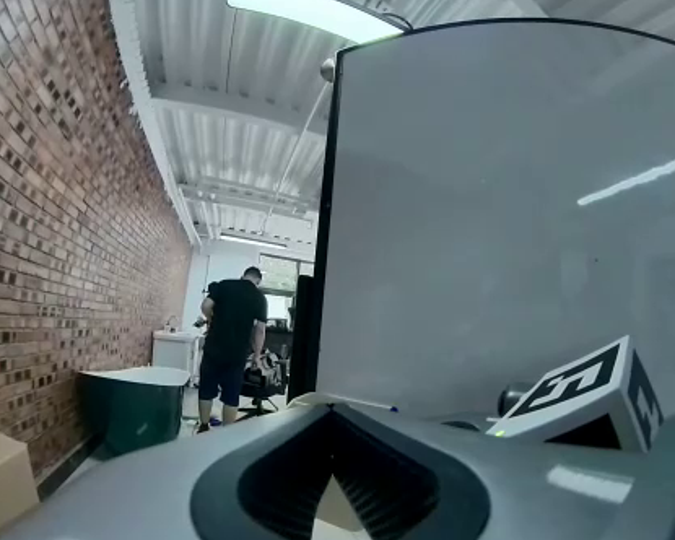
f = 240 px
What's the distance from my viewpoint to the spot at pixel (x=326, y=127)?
84.2in
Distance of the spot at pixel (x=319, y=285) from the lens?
14.1in
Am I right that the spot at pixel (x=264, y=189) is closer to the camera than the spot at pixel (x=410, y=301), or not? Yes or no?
no
